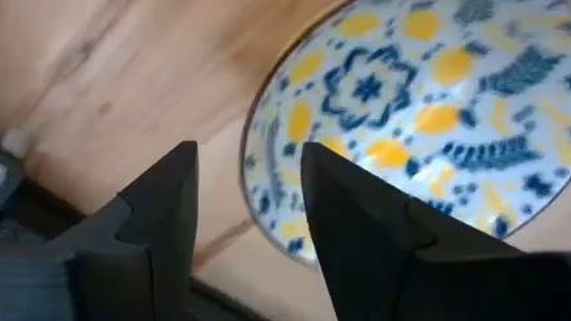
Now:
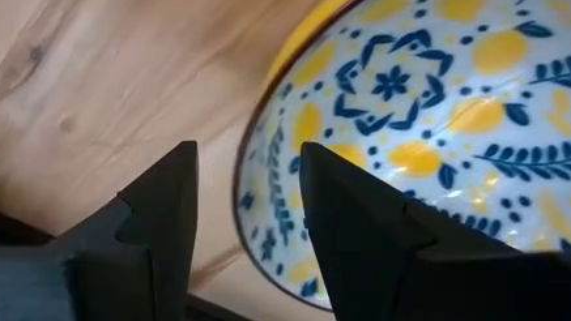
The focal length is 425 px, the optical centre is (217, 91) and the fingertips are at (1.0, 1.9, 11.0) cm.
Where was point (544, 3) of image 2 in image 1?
[481, 27]
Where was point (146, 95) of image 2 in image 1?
[171, 87]
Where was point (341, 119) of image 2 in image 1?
[327, 115]
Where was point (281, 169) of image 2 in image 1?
[277, 149]
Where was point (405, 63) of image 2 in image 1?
[379, 72]
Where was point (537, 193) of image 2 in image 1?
[480, 181]
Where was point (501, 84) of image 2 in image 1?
[454, 92]
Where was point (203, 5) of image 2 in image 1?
[222, 17]
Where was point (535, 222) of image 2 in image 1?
[478, 204]
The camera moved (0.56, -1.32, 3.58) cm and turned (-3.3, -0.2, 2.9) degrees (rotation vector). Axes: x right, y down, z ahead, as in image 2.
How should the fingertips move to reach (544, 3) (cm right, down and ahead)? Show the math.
In image 1: (481, 27)
Lens distortion: small
Corrected for the turn = (481, 27) rotated by (3.3, 0.2, -2.9) degrees = (482, -12)
Shift in x = 482 - 544 = -62 px
Pixels from centre = 482 - 217 = 265 px
Depth = (focal length * move right - pixels from centre * move ahead) / shift = (425 * 0.56 - 265 * 3.58) / (-62) = (238 - 948.7) / (-62) = -710.7 / (-62) = 11.5 cm
Right of the camera ≈ 9.0 cm
Down from the camera ≈ -2.4 cm
Offset = (right, down, depth) - fingertips = (9.0, -2.4, 11.5) - (1.0, 1.9, 11.0) = (8.0, -4.3, 0.5) cm
Would closing now pinch that exact spot? no
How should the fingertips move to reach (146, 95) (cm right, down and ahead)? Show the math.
In image 1: (171, 87)
Lens distortion: small
Corrected for the turn = (171, 87) rotated by (3.3, 0.2, -2.9) degrees = (172, 65)
Shift in y = 65 - 95 = -30 px
Pixels from centre = 65 - 91 = -26 px
Depth = (focal length * move down - pixels from centre * move ahead) / shift = (425 * (-1.32) - (-26) * 3.58) / (-30) = (-561 - (-93.08)) / (-30) = -467.92 / (-30) = 15.6 cm
Right of the camera = (x - centre x) * depth / focal length = (146 - 217) * 15.6 / 425 = -2.6 cm
Down from the camera = (y - centre y) * depth / focal length = (95 - 91) * 15.6 / 425 = 0.1 cm
Offset = (right, down, depth) - fingertips = (-2.6, 0.1, 15.6) - (1.0, 1.9, 11.0) = (-3.6, -1.8, 4.6) cm
Would closing now pinch that exact spot? no
